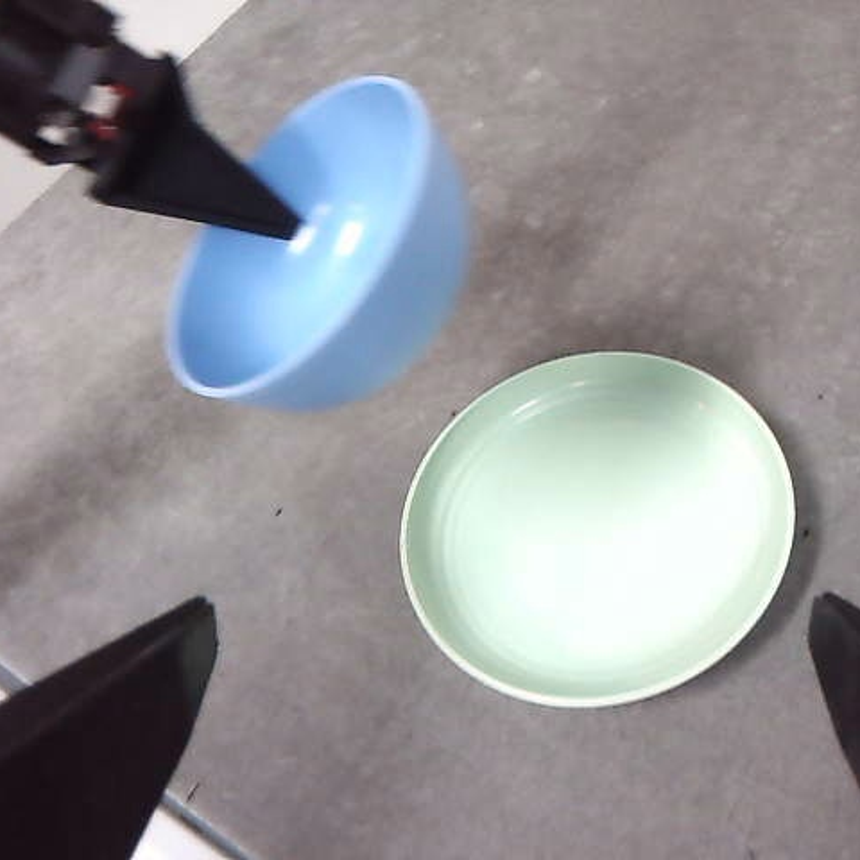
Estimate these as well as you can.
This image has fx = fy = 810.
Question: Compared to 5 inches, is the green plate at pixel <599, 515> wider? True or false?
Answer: true

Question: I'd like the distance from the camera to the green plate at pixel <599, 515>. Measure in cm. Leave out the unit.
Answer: 42.5

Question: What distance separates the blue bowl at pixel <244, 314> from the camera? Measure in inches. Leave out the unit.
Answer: 15.3

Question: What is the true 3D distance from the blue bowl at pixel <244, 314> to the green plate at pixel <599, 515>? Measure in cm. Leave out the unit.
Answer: 20.4

